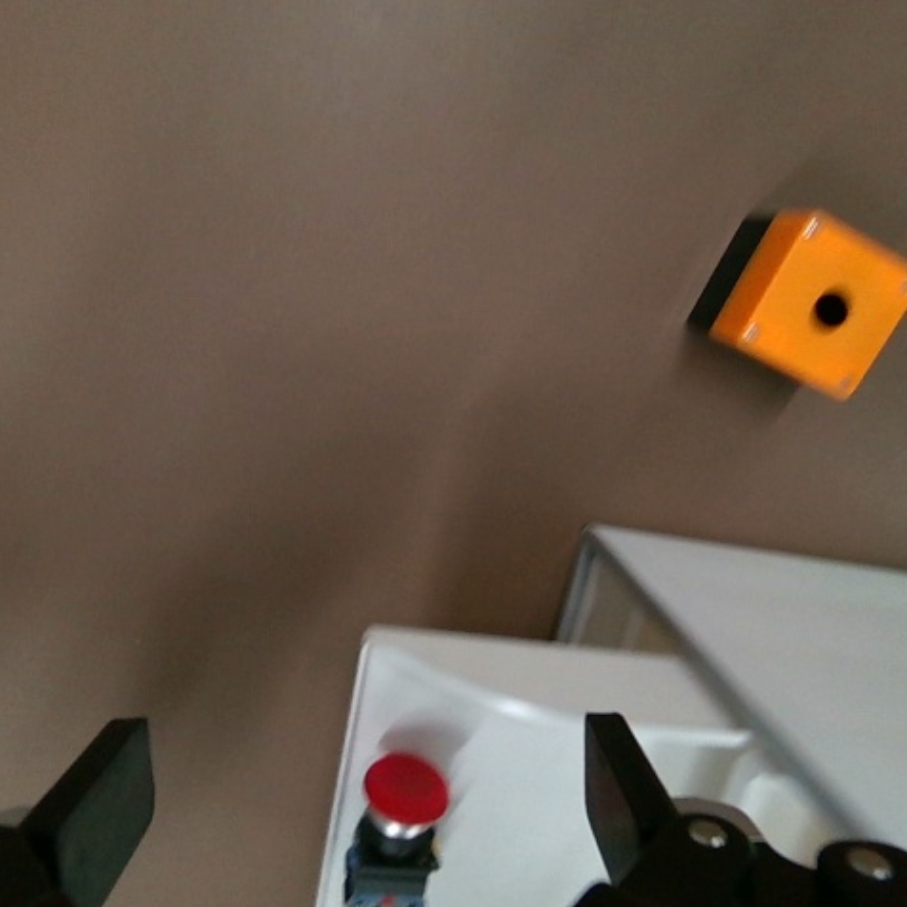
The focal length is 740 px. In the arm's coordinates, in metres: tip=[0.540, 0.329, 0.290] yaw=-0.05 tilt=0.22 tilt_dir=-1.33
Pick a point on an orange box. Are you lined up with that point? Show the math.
Orange box: pixel (808, 296)
Where the gripper would land: (363, 403)
Offset right in the picture ~ 0.232 m
Offset up in the picture ~ 0.066 m
Picture right, in the arm's axes = (cos(yaw), sin(yaw)) = (cos(-0.05), sin(-0.05)) = (0.999, -0.050)
Picture up, in the arm's axes = (-sin(yaw), cos(yaw)) = (0.050, 0.999)
Move = offset right * picture right + offset up * picture up = 0.232 * (0.999, -0.050) + 0.066 * (0.050, 0.999) = (0.235, 0.054) m
Target = tip + move = (0.540, 0.329) + (0.235, 0.054) = (0.775, 0.383) m
Length of the move = sqrt(0.235**2 + 0.054**2) = 0.241 m
Lined up (within 0.02 m)? 0.241 >= 0.02, so no
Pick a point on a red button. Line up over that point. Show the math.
Red button: pixel (406, 789)
Where the gripper would land: (363, 403)
Offset right in the picture ~ 0.014 m
Offset up in the picture ~ -0.127 m
Picture right, in the arm's axes = (cos(yaw), sin(yaw)) = (cos(-0.05), sin(-0.05)) = (0.999, -0.050)
Picture up, in the arm's axes = (-sin(yaw), cos(yaw)) = (0.050, 0.999)
Move = offset right * picture right + offset up * picture up = 0.014 * (0.999, -0.050) + (-0.127) * (0.050, 0.999) = (0.008, -0.128) m
Target = tip + move = (0.540, 0.329) + (0.008, -0.128) = (0.548, 0.201) m
Length of the move = sqrt(0.008**2 + (-0.128)**2) = 0.128 m
Already lined up (within 0.02 m)? 0.128 >= 0.02, so no
